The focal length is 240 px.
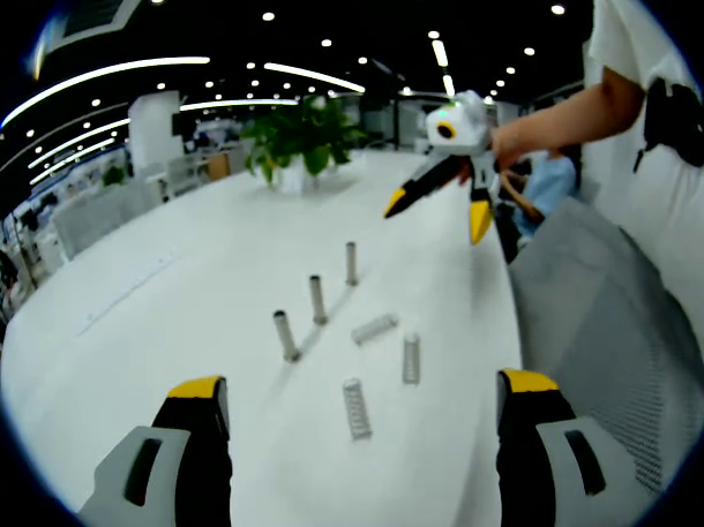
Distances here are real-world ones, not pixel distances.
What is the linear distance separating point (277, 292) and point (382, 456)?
0.231 meters

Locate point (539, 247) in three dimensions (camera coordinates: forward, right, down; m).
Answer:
(0.286, 0.279, -0.024)

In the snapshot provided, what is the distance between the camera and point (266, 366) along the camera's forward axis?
20.9cm

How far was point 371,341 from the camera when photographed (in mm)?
237

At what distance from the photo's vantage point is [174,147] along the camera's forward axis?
360.6 centimetres

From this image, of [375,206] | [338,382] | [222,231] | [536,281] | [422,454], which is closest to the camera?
[422,454]

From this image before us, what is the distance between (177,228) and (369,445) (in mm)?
653

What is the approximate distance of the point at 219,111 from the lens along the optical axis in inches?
164.98

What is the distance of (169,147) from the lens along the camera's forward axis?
3505 mm

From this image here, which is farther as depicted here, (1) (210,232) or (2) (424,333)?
(1) (210,232)

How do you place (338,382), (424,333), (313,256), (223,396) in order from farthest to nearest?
1. (313,256)
2. (424,333)
3. (338,382)
4. (223,396)

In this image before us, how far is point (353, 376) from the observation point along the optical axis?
0.202 m

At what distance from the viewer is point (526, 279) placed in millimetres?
290

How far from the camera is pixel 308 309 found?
0.280 meters

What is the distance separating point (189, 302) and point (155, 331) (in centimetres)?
6.9

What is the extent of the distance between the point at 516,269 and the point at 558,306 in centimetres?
11.9

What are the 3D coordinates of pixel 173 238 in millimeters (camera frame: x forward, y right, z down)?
(476, -431, -61)

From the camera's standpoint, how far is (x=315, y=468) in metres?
0.128

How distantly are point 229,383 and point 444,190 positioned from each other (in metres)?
0.779

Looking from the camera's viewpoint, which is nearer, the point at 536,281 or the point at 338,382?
the point at 338,382

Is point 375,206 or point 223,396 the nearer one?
point 223,396

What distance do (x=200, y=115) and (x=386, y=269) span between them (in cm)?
591.9

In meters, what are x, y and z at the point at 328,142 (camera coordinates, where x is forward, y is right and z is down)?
(0.668, -0.072, -0.362)
